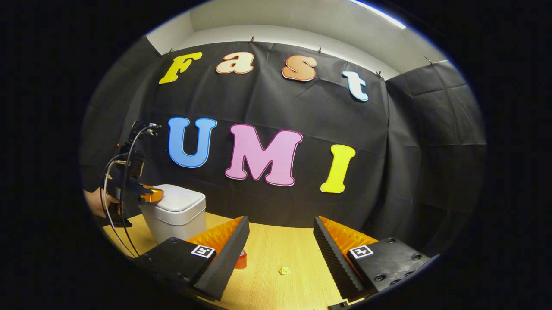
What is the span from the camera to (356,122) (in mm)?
686

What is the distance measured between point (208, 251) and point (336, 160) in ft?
2.390

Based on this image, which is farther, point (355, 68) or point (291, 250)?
point (355, 68)

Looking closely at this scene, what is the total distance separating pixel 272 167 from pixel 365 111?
0.694 meters

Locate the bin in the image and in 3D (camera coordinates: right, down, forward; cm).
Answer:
(174,213), at (-26.2, 15.6, 24.6)

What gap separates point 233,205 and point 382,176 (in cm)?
98.4

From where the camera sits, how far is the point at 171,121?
0.562 metres

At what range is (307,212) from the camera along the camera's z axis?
28.70 inches

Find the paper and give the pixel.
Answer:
(284, 271)

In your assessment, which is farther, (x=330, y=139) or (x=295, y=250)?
(x=330, y=139)

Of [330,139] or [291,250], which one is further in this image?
[330,139]

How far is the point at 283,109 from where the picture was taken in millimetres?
648

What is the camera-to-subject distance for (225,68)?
60.1 centimetres

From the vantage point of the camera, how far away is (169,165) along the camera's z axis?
0.610 meters

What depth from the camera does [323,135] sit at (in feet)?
2.212

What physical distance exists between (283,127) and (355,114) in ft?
1.472

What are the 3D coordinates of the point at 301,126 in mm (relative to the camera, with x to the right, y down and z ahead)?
(116, -184, 661)

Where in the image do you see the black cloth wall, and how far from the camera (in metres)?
(388,172), 0.690 metres

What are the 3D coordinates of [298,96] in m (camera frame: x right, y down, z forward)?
(0.106, -0.376, 0.650)

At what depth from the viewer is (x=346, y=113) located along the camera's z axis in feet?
2.220
